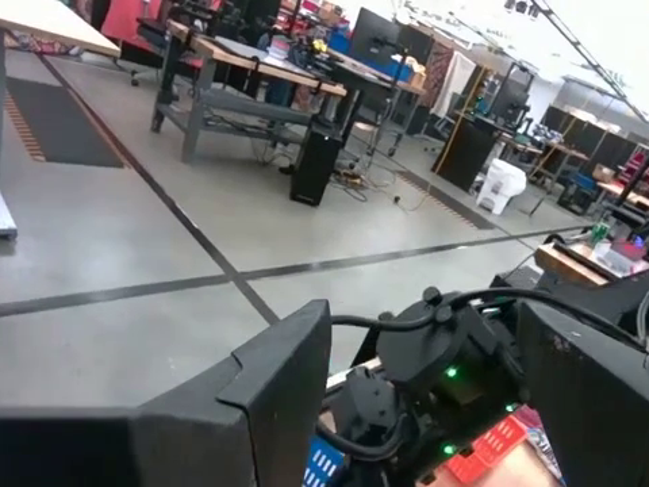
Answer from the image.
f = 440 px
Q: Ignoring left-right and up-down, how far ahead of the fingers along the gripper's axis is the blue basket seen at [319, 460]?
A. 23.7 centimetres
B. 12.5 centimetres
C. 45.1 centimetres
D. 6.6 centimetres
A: A
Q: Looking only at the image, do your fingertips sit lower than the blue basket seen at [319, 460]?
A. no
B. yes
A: A
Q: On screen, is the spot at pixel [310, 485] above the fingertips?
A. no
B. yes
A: A
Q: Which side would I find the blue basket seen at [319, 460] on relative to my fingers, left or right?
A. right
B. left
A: B
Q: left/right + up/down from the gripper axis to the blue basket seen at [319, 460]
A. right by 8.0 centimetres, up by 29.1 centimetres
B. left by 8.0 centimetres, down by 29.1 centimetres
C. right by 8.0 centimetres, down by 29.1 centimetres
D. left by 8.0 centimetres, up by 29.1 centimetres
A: B
